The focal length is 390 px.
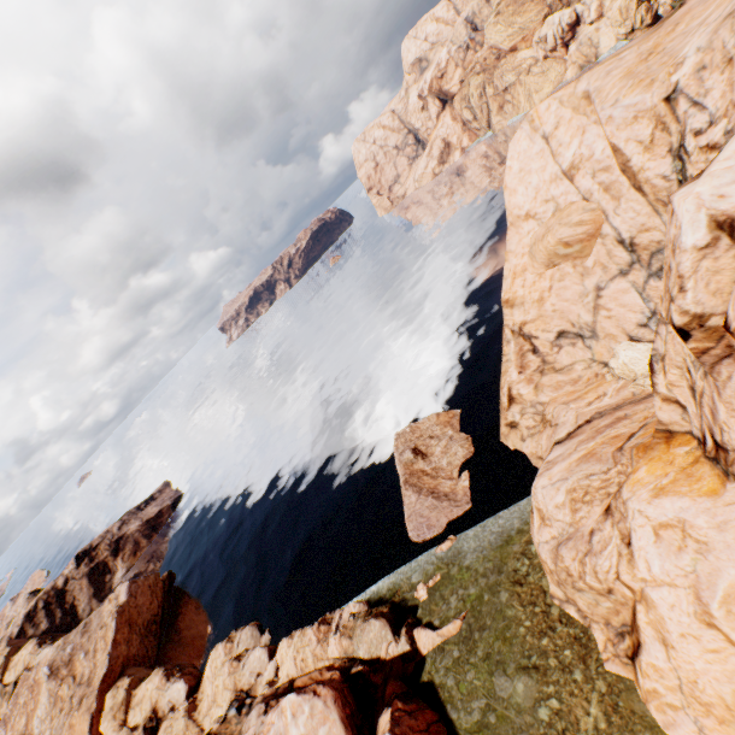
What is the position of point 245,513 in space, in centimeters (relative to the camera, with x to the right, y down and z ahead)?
(-1926, 2306, 6042)

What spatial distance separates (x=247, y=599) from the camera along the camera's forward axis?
4495cm

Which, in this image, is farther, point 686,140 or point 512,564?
point 512,564

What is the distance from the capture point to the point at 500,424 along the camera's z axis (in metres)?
34.8

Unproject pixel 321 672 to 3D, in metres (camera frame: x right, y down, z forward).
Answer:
(-3.12, 20.47, 25.84)

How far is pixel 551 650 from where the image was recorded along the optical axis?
1929 cm

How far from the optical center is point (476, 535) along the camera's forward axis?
29.8 meters

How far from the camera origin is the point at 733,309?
27.4 ft

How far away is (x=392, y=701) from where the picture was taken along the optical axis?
21.3 meters

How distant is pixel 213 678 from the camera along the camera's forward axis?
3442 centimetres

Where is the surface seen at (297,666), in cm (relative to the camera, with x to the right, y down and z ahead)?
(-507, 2153, 2768)

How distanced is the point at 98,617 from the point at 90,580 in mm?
31472

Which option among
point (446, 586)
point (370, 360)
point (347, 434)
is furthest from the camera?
point (370, 360)

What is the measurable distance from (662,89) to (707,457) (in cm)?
1533

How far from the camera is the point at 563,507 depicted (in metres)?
20.6

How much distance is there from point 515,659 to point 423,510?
14.8 m

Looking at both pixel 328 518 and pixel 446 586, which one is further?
pixel 328 518

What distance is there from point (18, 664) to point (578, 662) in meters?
89.5

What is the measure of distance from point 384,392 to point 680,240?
147 feet

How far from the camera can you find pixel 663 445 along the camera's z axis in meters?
16.3

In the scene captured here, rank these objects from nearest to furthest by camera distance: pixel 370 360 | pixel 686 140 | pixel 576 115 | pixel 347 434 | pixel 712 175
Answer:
pixel 712 175 → pixel 686 140 → pixel 576 115 → pixel 347 434 → pixel 370 360

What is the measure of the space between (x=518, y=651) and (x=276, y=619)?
27.8m

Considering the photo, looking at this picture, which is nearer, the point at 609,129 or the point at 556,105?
the point at 609,129
